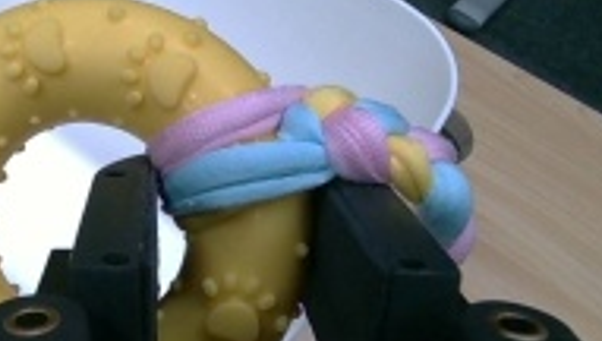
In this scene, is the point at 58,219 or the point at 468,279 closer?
the point at 58,219

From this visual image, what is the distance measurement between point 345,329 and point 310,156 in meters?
0.02

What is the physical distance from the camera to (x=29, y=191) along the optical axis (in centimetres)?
33.0

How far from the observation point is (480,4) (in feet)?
4.85

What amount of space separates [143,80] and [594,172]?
1.264 feet

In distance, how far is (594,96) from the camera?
4.822 feet

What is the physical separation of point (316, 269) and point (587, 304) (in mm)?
320

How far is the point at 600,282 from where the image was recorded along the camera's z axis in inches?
15.31

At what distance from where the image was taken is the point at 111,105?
3.84 inches

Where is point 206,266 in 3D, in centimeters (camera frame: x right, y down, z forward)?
(-1.4, 1.4, 9.6)

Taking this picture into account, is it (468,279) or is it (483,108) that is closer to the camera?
(468,279)

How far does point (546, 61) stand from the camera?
4.896 ft

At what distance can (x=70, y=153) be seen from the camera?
1.142 feet

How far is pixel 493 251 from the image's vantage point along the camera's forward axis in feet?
1.26

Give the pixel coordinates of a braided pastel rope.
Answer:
(332, 149)

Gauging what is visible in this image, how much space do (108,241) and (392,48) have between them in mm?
195

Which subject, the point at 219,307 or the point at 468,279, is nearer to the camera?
the point at 219,307

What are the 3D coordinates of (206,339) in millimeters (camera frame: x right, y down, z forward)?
(-14, 24, 95)
